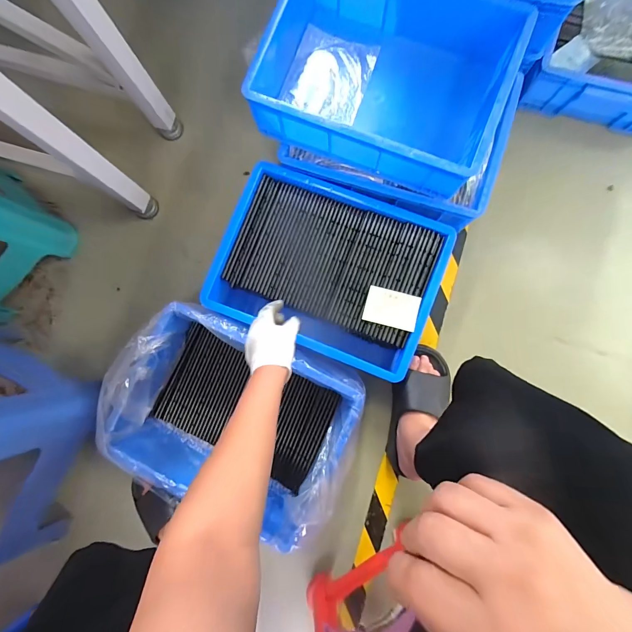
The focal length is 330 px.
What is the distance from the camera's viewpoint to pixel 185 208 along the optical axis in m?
0.725

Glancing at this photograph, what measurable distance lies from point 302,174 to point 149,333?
16.79 inches

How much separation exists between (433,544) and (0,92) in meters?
0.664

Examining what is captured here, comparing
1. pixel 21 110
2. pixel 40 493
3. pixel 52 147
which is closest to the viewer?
pixel 21 110

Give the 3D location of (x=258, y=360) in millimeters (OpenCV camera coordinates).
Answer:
(-80, 62, 462)

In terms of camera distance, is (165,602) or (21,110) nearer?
(165,602)

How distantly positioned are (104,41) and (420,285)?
2.193 feet

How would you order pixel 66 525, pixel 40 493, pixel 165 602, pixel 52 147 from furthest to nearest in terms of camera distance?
1. pixel 66 525
2. pixel 40 493
3. pixel 52 147
4. pixel 165 602

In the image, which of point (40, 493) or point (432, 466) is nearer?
point (432, 466)

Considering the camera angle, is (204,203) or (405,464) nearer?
(405,464)

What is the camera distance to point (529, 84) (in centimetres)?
70.1

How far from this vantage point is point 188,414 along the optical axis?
71.1 centimetres

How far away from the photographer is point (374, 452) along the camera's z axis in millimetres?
682

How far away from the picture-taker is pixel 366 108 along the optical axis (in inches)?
25.41

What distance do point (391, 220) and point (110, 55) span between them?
558mm

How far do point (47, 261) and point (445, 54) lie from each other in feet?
3.057

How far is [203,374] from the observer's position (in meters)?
0.716

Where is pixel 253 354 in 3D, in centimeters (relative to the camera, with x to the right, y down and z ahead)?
(-8.8, 5.5, 47.0)

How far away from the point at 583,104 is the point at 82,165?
0.992m

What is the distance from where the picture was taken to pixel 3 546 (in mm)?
572

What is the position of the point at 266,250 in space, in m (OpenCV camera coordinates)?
(-0.100, -0.131, 0.666)

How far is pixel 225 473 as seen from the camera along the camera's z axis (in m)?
0.332

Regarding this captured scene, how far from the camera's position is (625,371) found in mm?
770
